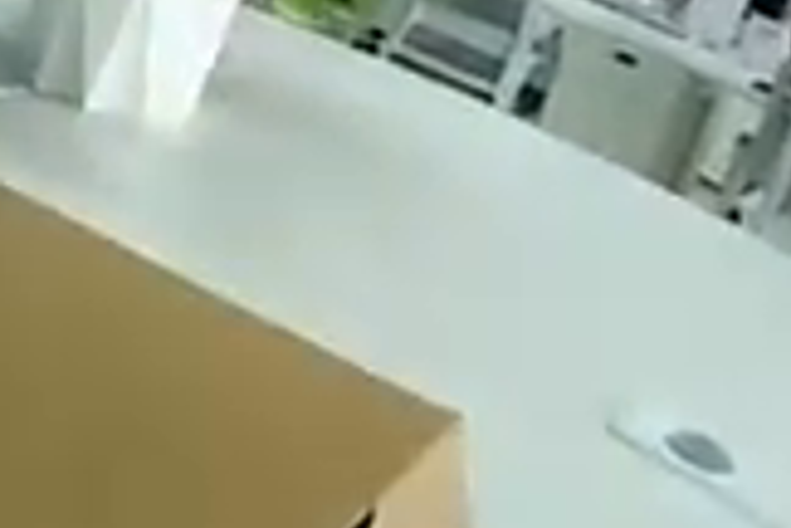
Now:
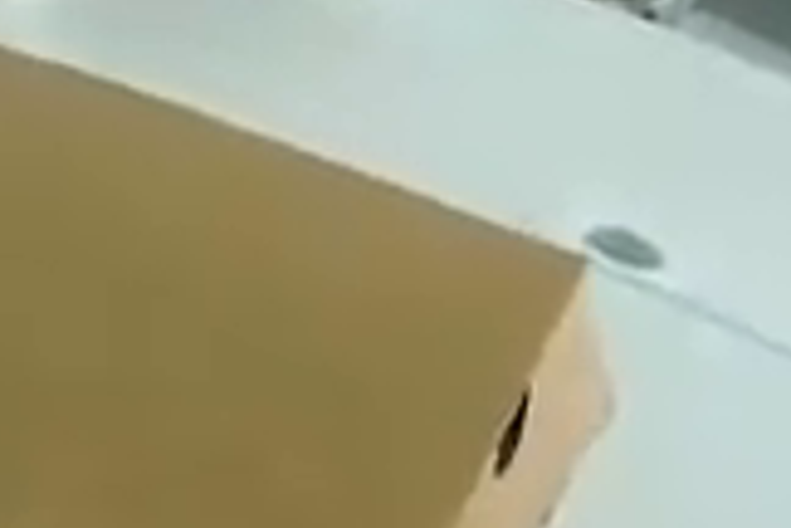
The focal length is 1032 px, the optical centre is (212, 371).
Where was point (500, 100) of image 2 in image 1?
[596, 295]
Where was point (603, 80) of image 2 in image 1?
[691, 284]
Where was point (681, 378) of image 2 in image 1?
out of view
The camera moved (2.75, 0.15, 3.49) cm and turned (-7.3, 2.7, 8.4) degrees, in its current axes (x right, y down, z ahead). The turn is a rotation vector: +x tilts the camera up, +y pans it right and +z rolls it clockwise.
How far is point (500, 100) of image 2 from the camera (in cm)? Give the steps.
Match in image 1: (596, 295)
Lens distortion: too large to triangulate
Estimated depth ≈ 59.4 cm
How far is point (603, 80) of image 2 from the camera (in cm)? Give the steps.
Match in image 1: (691, 284)
Lens distortion: too large to triangulate
Estimated depth ≈ 68.1 cm
